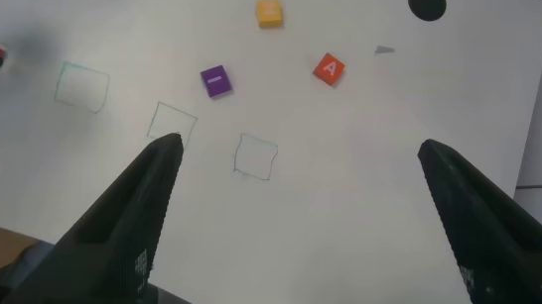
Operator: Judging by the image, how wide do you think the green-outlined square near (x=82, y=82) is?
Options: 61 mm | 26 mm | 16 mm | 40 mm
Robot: 61 mm
